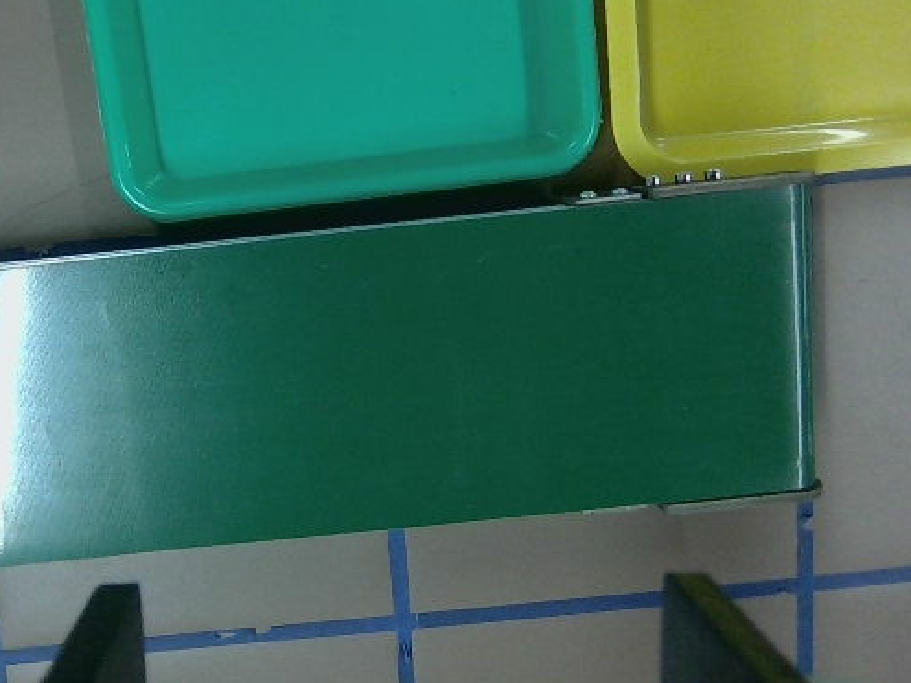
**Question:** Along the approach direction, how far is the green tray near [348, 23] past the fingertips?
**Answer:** 311mm or so.

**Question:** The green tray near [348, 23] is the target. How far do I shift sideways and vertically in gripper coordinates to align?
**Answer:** Shift 5mm left and 165mm up.

